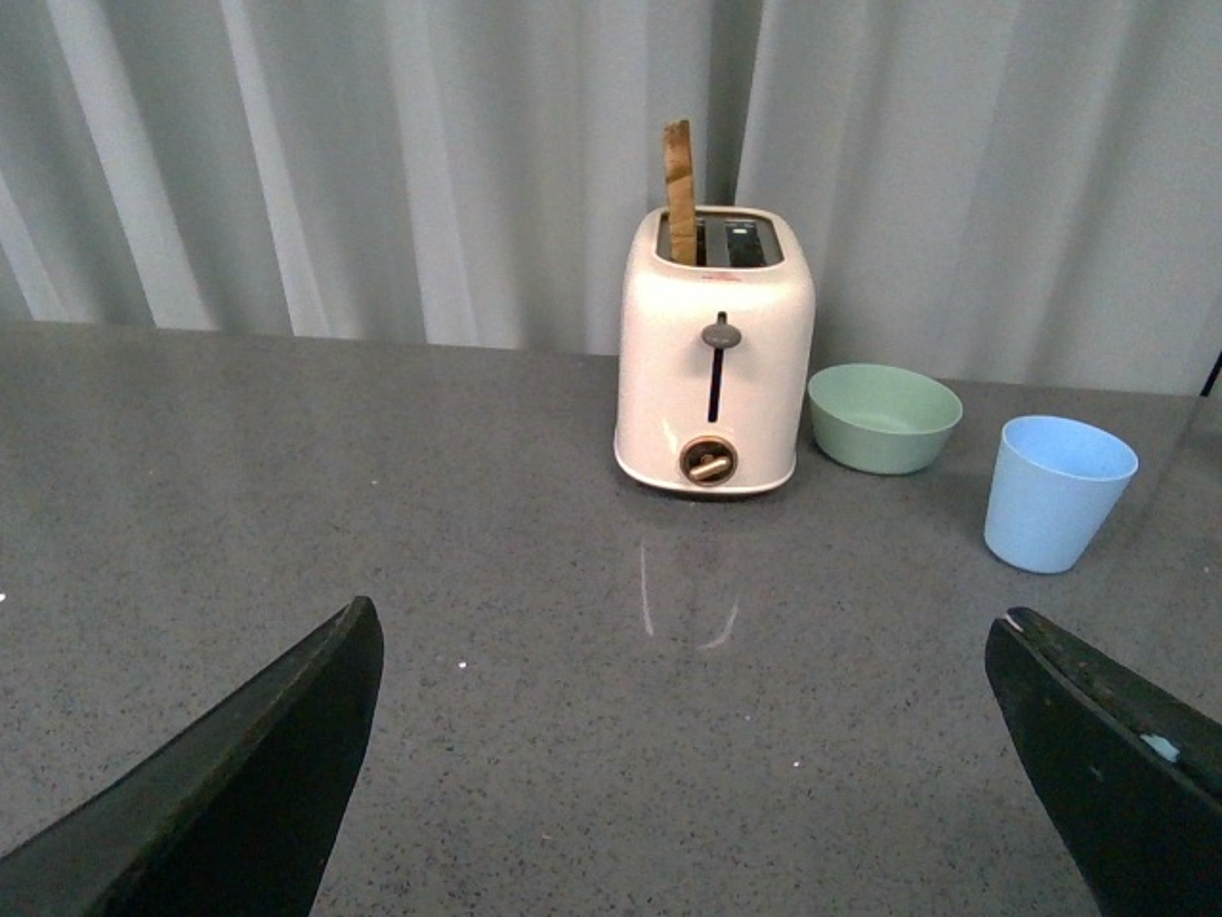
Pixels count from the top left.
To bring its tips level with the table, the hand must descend 0.243 m.
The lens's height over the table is 0.314 m.
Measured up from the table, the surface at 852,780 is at 0.000 m.
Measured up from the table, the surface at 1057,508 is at 0.056 m.
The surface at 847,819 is 0.000 m above the table.
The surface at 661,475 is 0.028 m above the table.
